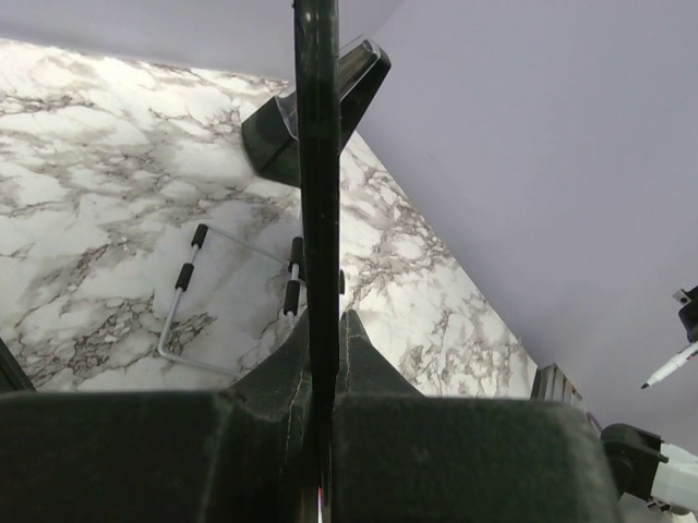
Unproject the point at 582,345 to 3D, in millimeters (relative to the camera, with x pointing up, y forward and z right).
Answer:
(-155, 828, 451)

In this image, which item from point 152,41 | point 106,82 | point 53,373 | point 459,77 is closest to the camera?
point 53,373

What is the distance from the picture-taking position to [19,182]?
1.077 feet

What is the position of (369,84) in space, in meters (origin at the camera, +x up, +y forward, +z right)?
(0.216, 0.504, 0.020)

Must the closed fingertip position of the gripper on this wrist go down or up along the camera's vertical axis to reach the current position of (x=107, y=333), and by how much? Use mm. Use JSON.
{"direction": "down", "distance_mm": 31}

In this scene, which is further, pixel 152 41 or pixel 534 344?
pixel 534 344

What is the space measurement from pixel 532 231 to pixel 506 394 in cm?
31.6

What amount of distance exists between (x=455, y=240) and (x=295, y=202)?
0.424 meters

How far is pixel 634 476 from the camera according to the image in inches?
20.76

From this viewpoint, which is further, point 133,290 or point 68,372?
point 133,290

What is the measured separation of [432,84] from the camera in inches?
32.24

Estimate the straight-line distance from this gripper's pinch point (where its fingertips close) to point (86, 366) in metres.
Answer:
0.229

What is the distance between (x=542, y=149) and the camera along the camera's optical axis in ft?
2.496

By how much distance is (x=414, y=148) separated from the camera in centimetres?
86.9

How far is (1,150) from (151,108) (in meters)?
0.179

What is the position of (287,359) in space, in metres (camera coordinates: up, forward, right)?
(-0.021, 0.098, -0.015)

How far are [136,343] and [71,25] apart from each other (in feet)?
1.154

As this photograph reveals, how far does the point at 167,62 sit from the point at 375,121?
44.8 centimetres

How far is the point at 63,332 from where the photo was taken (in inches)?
11.46

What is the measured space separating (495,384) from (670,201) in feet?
1.365

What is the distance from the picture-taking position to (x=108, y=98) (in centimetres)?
44.4

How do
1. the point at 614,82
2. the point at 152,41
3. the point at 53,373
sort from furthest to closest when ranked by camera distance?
the point at 614,82 > the point at 152,41 > the point at 53,373

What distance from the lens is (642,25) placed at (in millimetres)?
646

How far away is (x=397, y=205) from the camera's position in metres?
0.796

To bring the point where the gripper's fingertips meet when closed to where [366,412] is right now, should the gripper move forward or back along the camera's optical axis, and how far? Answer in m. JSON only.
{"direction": "back", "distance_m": 0.116}

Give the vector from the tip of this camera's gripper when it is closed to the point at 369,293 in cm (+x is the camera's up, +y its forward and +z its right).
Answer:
(-1.7, 42.2, 2.9)

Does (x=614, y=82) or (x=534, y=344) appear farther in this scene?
(x=534, y=344)
